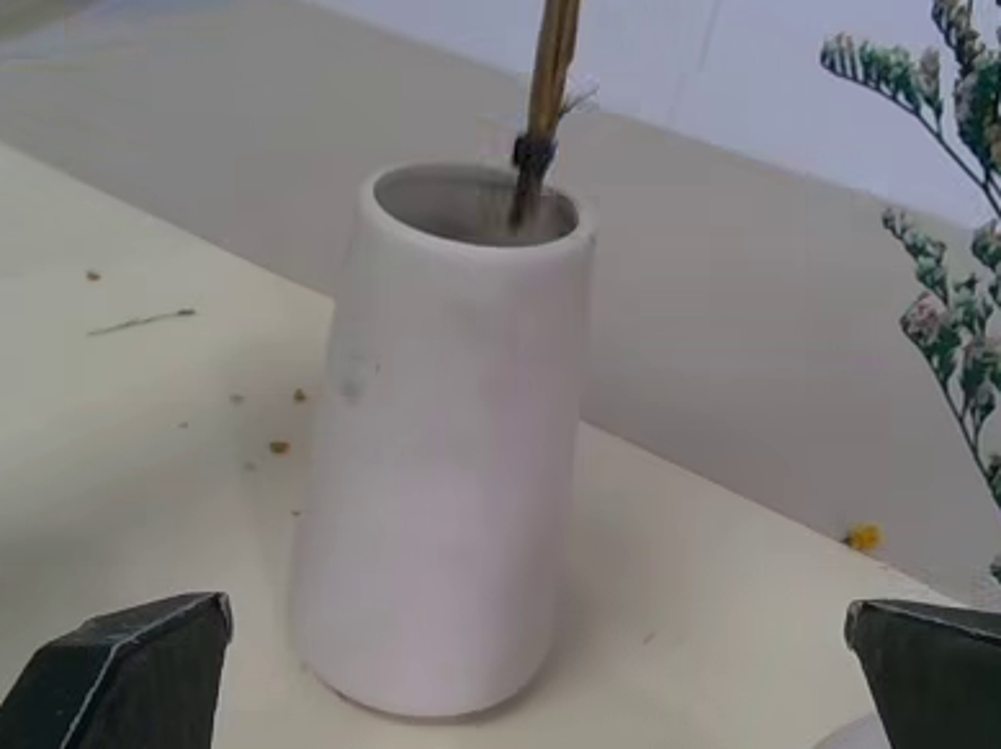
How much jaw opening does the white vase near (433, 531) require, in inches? 2.7 in
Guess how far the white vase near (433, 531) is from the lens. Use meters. 0.260 m
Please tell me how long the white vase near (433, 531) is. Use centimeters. 14.9 cm
